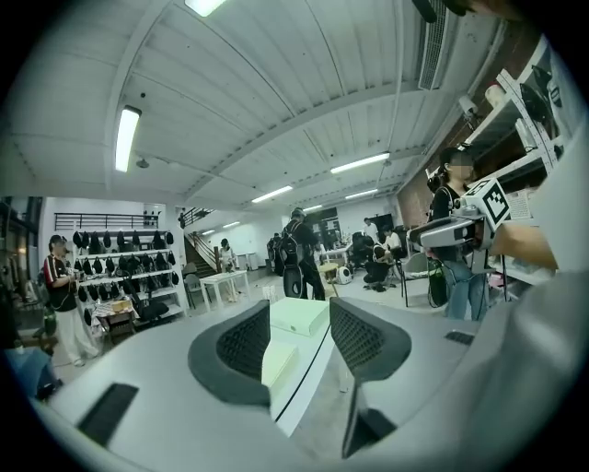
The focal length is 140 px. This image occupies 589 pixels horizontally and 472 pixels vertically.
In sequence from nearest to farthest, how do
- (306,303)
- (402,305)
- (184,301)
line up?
(306,303) → (402,305) → (184,301)

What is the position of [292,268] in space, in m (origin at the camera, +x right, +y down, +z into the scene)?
(-0.050, 0.481, 1.753)

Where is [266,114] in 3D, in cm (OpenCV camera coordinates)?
(-39.5, -155.5, 151.2)

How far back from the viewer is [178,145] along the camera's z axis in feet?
5.006

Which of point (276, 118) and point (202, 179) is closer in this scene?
point (276, 118)

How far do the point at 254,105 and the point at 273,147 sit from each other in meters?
0.935

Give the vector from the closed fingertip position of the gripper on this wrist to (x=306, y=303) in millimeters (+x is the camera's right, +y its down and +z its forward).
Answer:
(52, 346, 603)

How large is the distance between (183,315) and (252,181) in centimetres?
346.0

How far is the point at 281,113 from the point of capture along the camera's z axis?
154.2 cm

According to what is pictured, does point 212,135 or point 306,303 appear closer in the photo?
point 306,303

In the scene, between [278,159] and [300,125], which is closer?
[300,125]

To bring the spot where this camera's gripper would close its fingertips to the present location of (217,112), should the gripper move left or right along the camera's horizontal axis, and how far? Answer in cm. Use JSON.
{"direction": "left", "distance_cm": 97.4}

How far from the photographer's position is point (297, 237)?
172.2cm

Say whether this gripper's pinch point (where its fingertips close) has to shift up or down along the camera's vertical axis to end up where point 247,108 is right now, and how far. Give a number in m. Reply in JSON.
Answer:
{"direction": "up", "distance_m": 1.586}

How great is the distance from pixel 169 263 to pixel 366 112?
4435 mm

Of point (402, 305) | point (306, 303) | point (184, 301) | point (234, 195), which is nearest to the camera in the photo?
point (306, 303)

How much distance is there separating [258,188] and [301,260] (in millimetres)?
2880

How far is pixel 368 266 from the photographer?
271.6cm

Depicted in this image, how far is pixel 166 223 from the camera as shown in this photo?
2576mm

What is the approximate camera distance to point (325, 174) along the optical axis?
352.3 centimetres

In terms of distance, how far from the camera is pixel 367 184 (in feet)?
14.737

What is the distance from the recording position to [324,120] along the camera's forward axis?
5.713 feet

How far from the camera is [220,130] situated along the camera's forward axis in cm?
156.7

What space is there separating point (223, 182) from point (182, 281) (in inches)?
100.11

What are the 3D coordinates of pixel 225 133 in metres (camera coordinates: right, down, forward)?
(-1.032, -1.429, 1.644)

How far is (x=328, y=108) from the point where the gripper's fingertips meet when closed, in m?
2.129

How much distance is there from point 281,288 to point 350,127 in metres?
3.906
